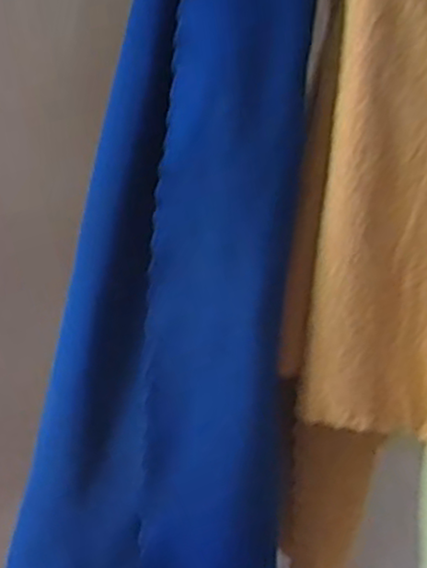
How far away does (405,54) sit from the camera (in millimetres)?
325

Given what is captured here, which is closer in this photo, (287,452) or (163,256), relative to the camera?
(163,256)

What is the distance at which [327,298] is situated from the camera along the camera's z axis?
33.4cm

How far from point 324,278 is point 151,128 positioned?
0.338 ft

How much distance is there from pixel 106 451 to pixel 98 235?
97 mm

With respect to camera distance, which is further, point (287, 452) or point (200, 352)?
point (287, 452)

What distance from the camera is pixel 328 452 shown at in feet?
1.276

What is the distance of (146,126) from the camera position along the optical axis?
1.030 ft

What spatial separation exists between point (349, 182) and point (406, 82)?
5.2 cm

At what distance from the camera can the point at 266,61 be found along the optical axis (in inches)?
12.23

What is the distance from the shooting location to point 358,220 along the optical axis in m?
0.326

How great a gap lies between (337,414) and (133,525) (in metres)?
0.107

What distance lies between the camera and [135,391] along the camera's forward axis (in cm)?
31.9

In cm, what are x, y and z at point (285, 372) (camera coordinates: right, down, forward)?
(3.5, 4.3, 34.9)

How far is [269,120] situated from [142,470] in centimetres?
16.3

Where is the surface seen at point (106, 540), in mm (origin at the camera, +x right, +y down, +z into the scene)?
(-48, 116, 328)

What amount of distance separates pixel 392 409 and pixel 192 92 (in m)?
0.179

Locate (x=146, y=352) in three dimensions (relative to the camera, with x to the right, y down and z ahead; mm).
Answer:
(-29, 30, 319)

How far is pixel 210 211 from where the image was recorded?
31.2cm

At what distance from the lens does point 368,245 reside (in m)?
0.334

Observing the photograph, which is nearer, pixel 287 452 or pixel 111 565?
pixel 111 565
